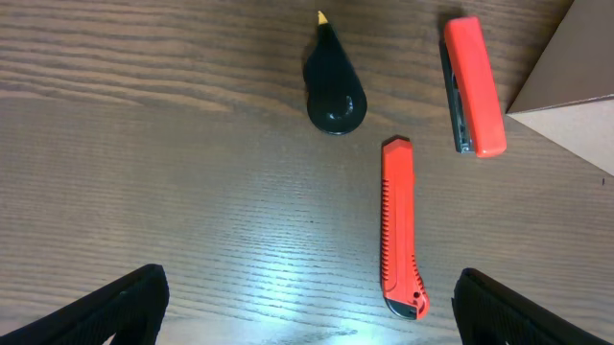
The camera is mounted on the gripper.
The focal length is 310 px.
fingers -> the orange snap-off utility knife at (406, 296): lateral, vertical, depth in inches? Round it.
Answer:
3 in right, 5 in down and 4 in forward.
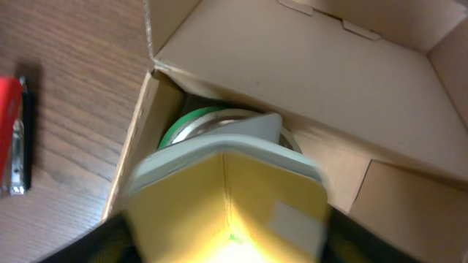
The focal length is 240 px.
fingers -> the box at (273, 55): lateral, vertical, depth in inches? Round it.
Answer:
1 in right, 2 in up and 3 in forward.
